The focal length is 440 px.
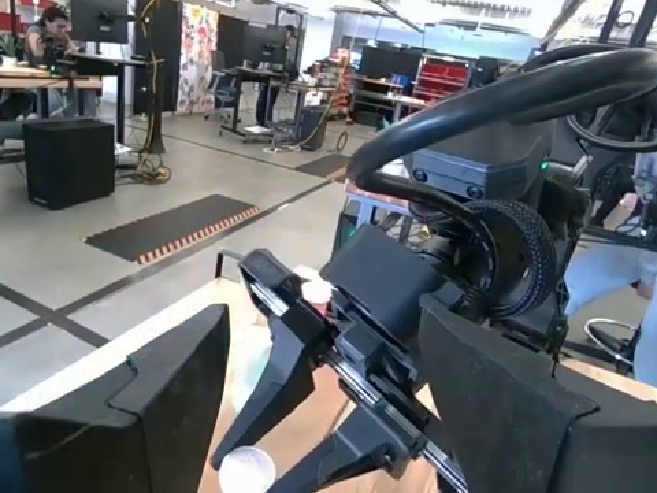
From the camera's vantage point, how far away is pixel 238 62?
577.8cm

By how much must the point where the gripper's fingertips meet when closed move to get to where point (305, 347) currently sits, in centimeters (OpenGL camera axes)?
(-1.3, -3.3, -12.1)

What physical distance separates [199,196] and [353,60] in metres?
3.000

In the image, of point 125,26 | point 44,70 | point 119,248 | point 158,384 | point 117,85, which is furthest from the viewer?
point 117,85

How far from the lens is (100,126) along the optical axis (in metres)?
3.144

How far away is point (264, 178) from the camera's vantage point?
180.62 inches

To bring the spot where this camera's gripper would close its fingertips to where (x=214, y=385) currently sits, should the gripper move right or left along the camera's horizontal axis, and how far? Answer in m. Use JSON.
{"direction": "left", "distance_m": 0.025}

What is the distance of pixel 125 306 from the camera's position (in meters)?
2.126

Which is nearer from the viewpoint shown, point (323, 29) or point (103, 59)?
point (103, 59)

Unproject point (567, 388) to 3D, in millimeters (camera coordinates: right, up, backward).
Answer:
(36, -22, -70)

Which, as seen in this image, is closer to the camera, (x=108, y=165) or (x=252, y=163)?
(x=108, y=165)

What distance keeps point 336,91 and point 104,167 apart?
3.217 metres

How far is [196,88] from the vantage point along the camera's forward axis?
5.876 metres

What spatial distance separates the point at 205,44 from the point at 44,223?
391.1 cm

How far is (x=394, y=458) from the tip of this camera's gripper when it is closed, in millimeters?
130

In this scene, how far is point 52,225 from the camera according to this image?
2.776 metres

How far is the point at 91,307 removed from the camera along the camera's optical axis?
6.752 feet

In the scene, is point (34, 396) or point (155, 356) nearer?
point (155, 356)

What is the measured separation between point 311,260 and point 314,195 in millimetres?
1524

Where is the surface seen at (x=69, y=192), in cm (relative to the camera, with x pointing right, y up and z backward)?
(-187.3, 39.1, -304.7)

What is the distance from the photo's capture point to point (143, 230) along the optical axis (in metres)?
2.960

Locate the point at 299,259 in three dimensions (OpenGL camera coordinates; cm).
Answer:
(-20.5, -8.8, -299.9)

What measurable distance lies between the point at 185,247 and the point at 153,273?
1.315 ft

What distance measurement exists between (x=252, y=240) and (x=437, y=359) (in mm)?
3105

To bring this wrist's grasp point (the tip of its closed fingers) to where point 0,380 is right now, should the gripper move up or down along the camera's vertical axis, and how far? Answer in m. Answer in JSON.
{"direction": "down", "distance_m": 0.478}

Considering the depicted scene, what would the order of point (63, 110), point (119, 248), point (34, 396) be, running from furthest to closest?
1. point (63, 110)
2. point (119, 248)
3. point (34, 396)

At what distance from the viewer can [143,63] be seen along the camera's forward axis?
13.617 ft
